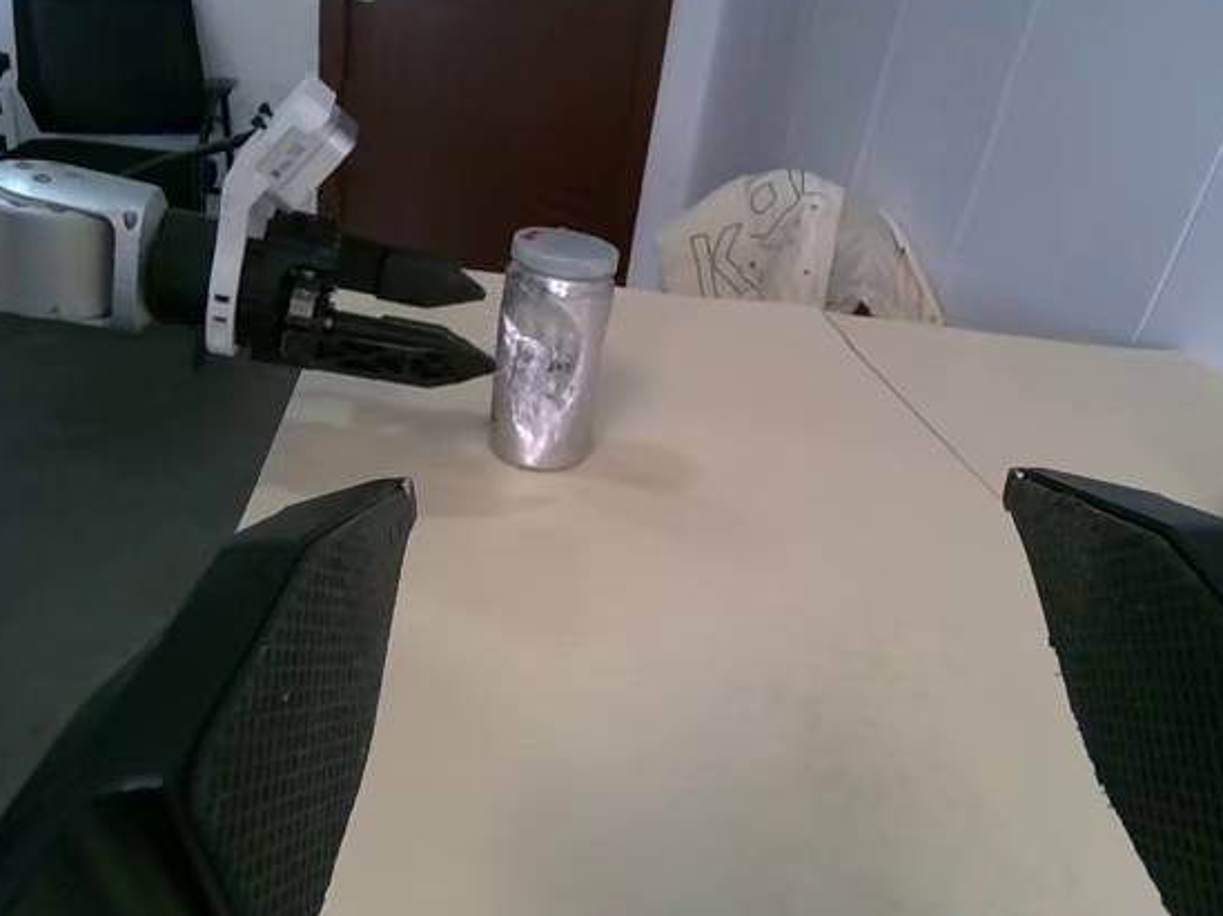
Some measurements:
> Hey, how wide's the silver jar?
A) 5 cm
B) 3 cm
A)
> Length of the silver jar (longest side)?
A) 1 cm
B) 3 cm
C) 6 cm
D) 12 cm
D)
